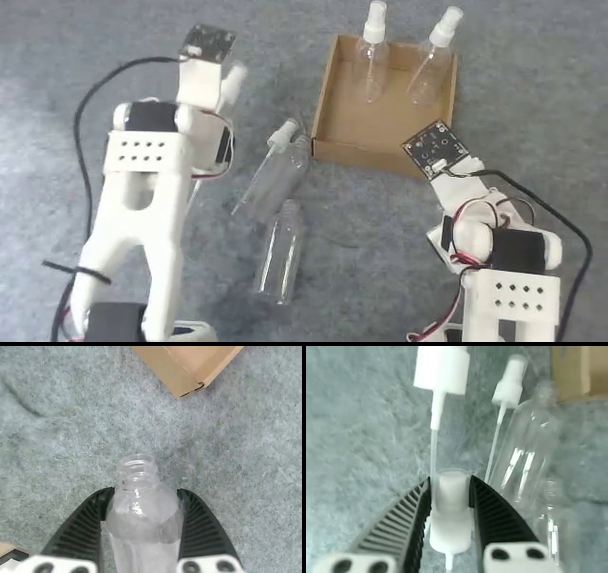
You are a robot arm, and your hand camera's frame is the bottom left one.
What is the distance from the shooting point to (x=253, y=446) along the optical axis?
23.9cm

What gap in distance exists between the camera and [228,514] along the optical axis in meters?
0.23

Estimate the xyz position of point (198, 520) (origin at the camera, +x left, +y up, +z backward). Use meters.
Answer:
(-0.021, -0.029, -0.104)

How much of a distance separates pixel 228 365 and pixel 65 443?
18.2 centimetres

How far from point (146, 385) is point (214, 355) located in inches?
3.10

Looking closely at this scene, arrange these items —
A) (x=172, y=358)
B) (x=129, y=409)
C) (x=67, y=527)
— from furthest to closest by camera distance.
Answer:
(x=129, y=409) → (x=172, y=358) → (x=67, y=527)

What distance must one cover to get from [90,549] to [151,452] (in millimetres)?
131

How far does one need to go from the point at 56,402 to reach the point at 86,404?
25mm

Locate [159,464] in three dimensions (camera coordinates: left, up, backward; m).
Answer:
(-0.004, -0.005, -0.211)

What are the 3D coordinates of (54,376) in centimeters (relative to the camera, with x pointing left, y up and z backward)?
(8.7, 7.1, -18.3)

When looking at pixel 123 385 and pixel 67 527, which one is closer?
pixel 67 527

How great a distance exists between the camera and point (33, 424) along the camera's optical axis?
18.3 centimetres

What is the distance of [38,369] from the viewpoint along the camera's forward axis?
7.07 inches

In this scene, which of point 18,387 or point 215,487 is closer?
point 18,387

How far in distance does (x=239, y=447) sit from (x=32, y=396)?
0.21m

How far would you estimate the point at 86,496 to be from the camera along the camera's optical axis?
0.20 m

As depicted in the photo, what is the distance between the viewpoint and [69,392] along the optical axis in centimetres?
18.7

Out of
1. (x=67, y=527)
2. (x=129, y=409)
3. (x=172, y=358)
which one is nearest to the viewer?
(x=67, y=527)

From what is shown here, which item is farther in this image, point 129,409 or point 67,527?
point 129,409

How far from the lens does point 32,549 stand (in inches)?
7.49

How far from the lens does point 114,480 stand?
203 mm

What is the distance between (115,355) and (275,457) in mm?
204

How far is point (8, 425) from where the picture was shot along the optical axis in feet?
0.58
